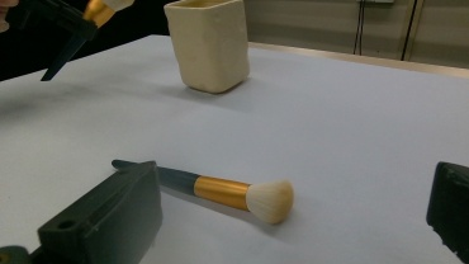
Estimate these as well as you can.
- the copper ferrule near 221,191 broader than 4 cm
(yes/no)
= No.
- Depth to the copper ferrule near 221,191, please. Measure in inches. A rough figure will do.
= 8
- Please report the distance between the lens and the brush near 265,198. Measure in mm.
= 184
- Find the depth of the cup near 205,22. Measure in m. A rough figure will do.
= 0.31
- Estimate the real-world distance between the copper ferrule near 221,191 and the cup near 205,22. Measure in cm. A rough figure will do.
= 21
